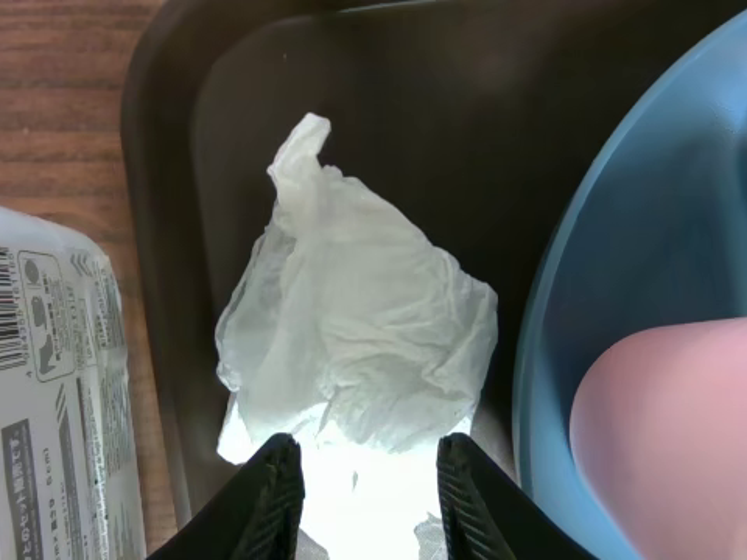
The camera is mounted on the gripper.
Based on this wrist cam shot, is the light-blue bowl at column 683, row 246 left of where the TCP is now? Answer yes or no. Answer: no
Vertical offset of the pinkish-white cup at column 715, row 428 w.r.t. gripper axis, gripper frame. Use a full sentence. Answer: Measured in the wrist cam image, the pinkish-white cup at column 715, row 428's vertical distance from the end effector's aim line is 1.5 cm up.
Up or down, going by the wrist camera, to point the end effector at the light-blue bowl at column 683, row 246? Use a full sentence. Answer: Seen from the hand camera, aiming at the light-blue bowl at column 683, row 246 calls for a shift up.
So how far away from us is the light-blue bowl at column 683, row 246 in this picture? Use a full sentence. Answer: The z-distance from the camera to the light-blue bowl at column 683, row 246 is 14.8 cm.
